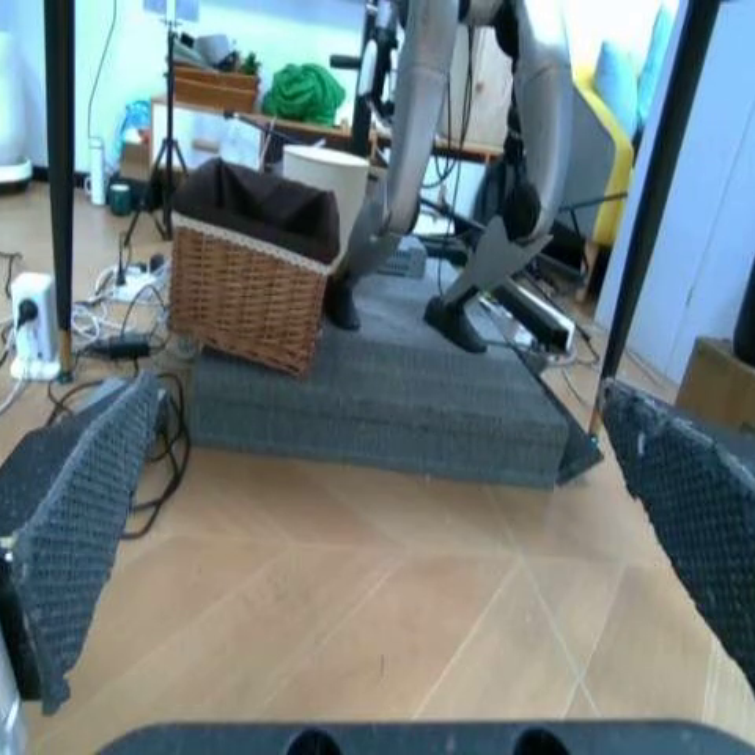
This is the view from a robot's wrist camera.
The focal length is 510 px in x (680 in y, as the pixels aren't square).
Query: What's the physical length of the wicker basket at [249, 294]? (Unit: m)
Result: 0.286 meters
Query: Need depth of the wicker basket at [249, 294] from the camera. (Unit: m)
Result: 0.969 meters
